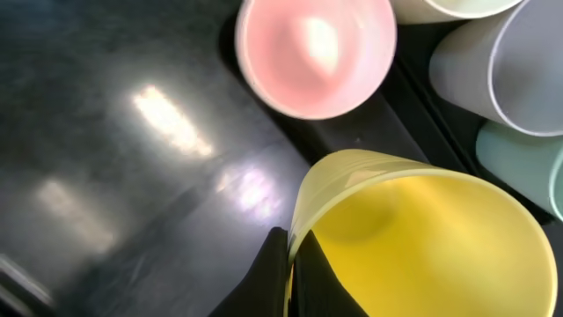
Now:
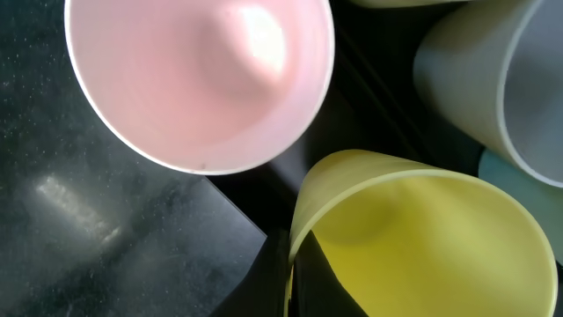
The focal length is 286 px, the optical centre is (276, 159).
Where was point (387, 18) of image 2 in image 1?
[406, 32]
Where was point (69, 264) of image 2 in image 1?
[147, 218]
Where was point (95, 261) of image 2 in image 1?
[168, 216]
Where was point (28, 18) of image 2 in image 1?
[147, 24]
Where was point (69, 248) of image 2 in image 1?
[149, 205]
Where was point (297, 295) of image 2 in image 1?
on the gripper
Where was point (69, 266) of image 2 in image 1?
[147, 220]
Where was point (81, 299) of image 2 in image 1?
[152, 250]
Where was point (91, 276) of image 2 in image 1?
[164, 230]
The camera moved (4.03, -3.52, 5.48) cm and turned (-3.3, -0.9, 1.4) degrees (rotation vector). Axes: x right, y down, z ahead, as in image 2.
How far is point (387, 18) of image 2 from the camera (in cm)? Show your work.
Same point in image 1: (406, 32)
Lens distortion: small
Corrected for the turn = (406, 32) rotated by (3.3, 0.9, -1.4) degrees = (412, 7)
Shift in x = 412 - 387 = 25 px
Pixels from centre = 412 - 276 = 136 px
Depth = (focal length × move right - pixels from centre × move ahead) / shift = (286 × 4.03 - 136 × 5.48) / 25 = (1152.58 - 745.28) / 25 = 407.3 / 25 = 16.3 cm
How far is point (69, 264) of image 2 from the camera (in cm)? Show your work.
Same point in image 1: (147, 218)
Lens distortion: small
Corrected for the turn = (147, 218) rotated by (3.3, 0.9, -1.4) degrees = (155, 204)
Shift in x = 155 - 69 = 86 px
Pixels from centre = 155 - 276 = -121 px
Depth = (focal length × move right - pixels from centre × move ahead) / shift = (286 × 4.03 - (-121) × 5.48) / 86 = (1152.58 - (-663.08)) / 86 = 1815.66 / 86 = 21.1 cm
